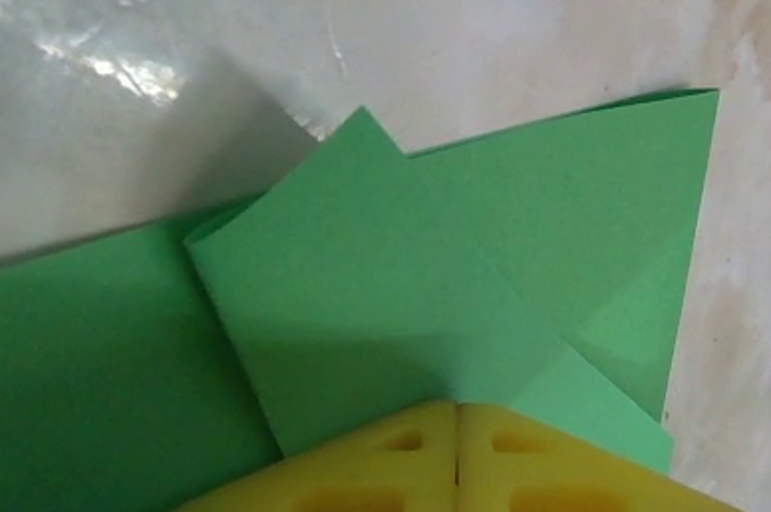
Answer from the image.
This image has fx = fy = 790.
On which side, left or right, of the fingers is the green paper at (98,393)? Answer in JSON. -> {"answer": "left"}
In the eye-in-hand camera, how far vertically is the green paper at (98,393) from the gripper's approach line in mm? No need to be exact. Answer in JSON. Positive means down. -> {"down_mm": -29}
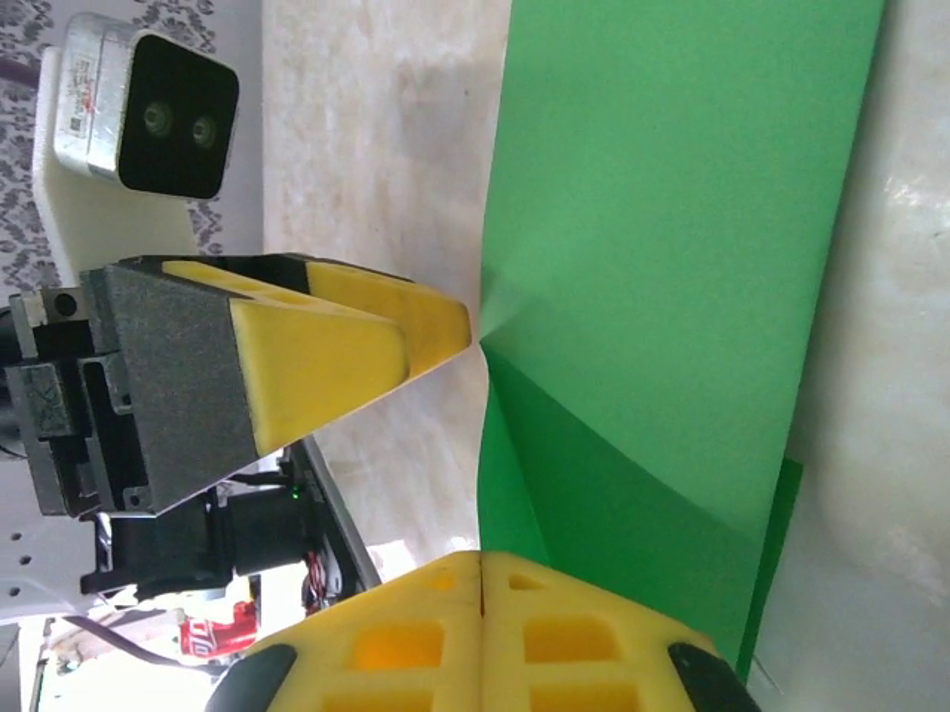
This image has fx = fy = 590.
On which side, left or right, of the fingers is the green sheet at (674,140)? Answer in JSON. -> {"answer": "right"}
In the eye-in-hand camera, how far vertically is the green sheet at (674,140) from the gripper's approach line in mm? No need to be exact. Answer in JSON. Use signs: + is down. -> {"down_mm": -62}
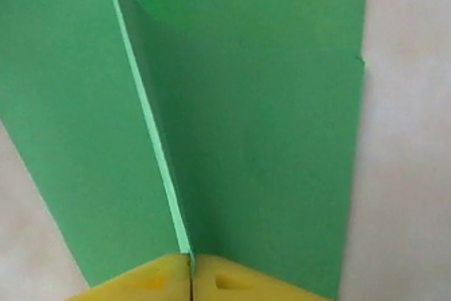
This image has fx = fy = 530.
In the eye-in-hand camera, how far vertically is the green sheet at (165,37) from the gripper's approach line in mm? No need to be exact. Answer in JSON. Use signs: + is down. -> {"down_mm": -30}
